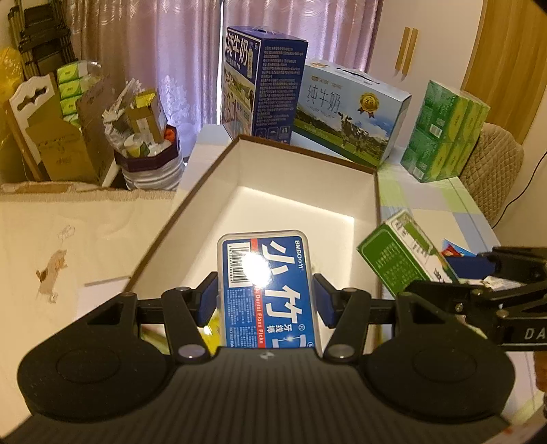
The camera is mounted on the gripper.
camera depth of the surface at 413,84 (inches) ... 32.1
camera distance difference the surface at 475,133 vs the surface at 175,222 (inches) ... 9.6
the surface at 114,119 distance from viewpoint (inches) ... 32.4
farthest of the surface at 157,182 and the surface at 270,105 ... surface at 157,182
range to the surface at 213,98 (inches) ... 54.9
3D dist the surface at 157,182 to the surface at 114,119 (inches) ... 13.0
